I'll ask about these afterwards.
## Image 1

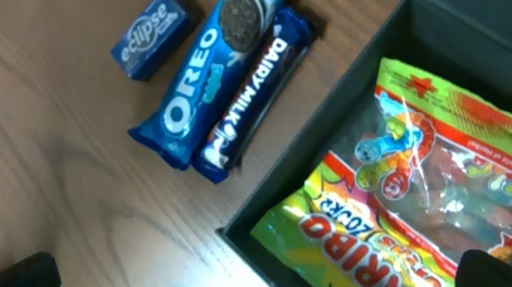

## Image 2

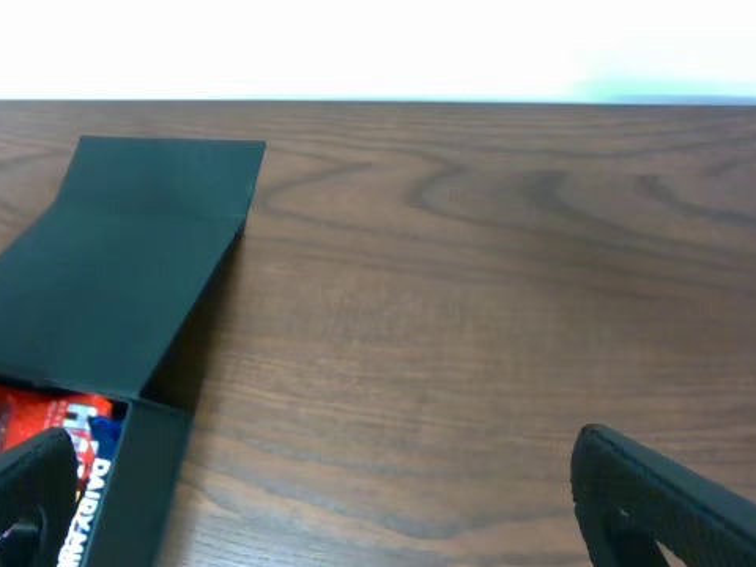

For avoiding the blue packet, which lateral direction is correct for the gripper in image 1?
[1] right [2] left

[1]

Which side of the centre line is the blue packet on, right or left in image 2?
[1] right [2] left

[2]

